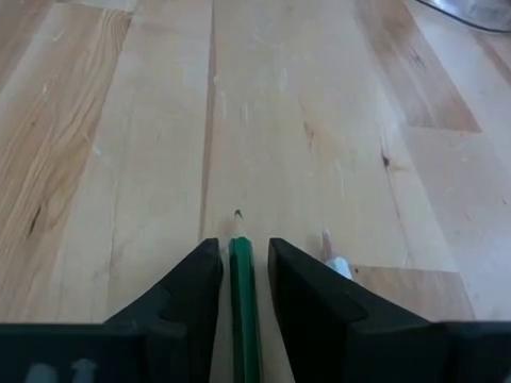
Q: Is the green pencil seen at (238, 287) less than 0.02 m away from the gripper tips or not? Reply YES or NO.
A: NO
